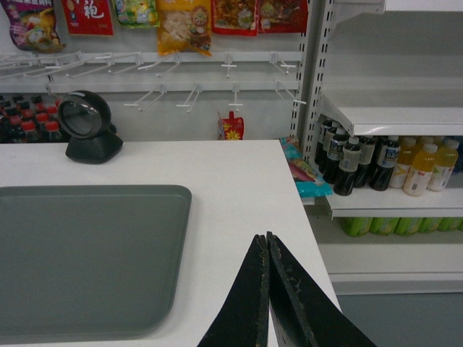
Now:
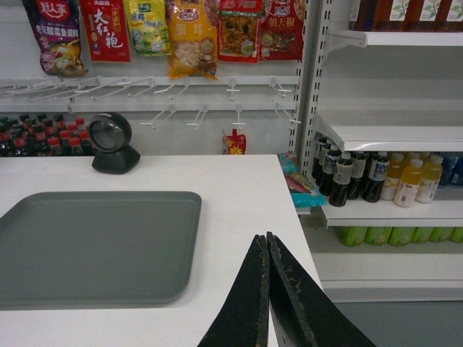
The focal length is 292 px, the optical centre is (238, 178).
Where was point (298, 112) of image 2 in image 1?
[301, 92]
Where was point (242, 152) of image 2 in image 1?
[240, 136]
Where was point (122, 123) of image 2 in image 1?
[99, 104]
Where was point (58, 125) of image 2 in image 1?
[37, 108]
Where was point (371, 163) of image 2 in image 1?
[380, 149]
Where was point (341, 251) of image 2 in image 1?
[344, 242]
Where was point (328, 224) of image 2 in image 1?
[333, 215]
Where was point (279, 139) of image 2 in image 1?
[280, 123]
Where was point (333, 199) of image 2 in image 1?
[339, 187]
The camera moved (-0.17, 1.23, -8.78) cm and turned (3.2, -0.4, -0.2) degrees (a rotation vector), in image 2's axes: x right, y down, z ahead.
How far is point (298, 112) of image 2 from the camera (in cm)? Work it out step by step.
In image 1: (301, 92)
Lens distortion: small
Corrected for the turn = (301, 92) rotated by (-3.2, 0.4, 0.2) degrees = (302, 110)
Disparity in x = 302 − 298 = 4 px, too small to triangulate
Depth ≈ 116.4 cm
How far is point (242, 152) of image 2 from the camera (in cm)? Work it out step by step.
In image 1: (240, 136)
Lens distortion: small
Corrected for the turn = (240, 136) rotated by (-3.2, 0.4, 0.2) degrees = (242, 153)
Disparity in y = 153 − 152 = 1 px, too small to triangulate
Depth ≈ 119.1 cm
